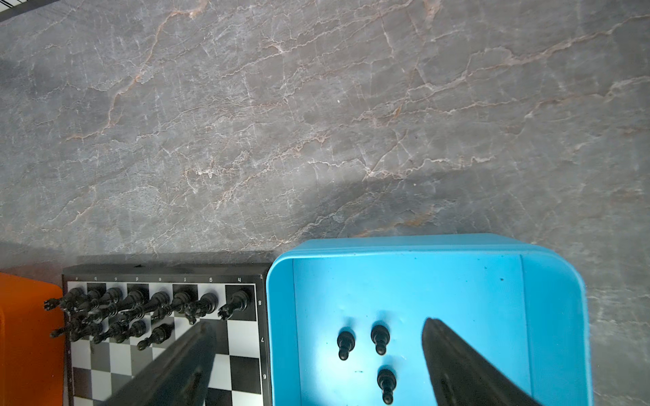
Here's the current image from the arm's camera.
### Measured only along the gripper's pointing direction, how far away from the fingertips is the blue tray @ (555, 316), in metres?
0.030

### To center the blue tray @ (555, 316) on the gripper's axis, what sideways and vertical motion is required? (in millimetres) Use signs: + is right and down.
[146, 32]

